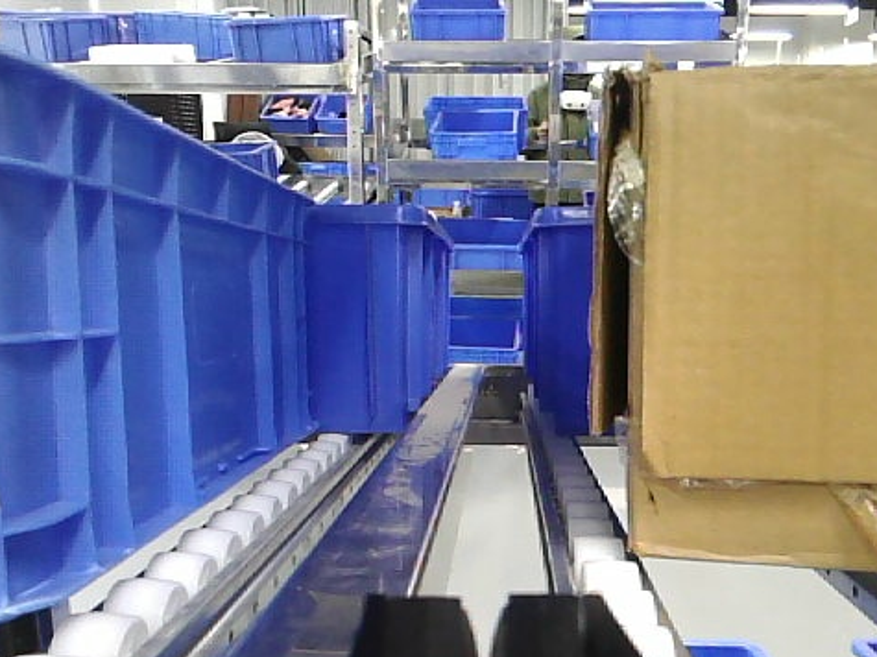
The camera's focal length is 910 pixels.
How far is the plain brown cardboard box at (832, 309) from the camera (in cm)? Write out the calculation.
True size ~ 18.7 cm
Endpoints: (832, 67), (832, 567)
Apparent size = 567 - 67 = 500 px
Depth = focal length * true size / apparent size = 910 * 18.7 / 500 = 34.0 cm
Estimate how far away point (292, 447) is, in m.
0.663
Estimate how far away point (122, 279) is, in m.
0.338
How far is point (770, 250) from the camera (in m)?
0.339
